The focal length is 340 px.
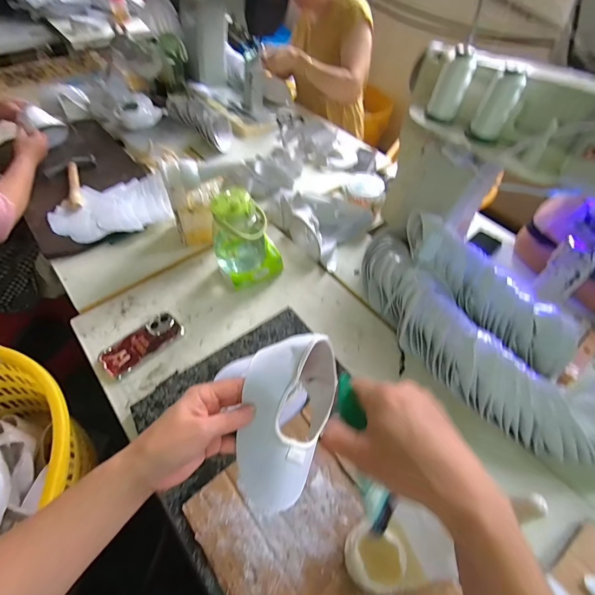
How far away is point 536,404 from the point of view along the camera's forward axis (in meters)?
0.58

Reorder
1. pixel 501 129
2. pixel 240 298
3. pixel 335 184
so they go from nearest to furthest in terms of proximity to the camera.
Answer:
pixel 501 129
pixel 240 298
pixel 335 184

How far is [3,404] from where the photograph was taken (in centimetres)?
78.3

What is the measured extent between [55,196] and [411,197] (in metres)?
0.98

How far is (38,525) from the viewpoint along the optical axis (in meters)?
0.27

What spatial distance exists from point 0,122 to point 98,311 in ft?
2.75

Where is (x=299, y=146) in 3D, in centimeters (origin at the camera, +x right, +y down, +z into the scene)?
(0.8, -52.6, 119.0)

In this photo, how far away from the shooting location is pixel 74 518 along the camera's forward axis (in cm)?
27.2

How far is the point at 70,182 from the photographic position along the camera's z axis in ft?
3.19

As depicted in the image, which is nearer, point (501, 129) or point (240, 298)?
point (501, 129)

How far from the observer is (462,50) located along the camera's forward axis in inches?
24.67

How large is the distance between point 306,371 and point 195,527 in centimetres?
32.1

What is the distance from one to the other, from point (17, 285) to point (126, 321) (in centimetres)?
53.2

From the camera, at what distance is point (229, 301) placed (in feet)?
2.64

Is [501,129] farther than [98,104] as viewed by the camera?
No

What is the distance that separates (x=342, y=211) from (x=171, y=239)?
494 mm

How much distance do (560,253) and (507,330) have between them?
0.738 feet

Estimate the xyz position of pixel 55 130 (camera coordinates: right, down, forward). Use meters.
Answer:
(-0.745, -0.516, 1.053)

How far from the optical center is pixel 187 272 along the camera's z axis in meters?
0.86

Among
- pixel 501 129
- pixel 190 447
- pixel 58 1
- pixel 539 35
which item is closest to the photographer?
pixel 190 447

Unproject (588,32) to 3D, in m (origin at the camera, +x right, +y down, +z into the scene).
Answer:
(1.199, -1.092, 1.407)

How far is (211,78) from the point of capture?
55.38 inches
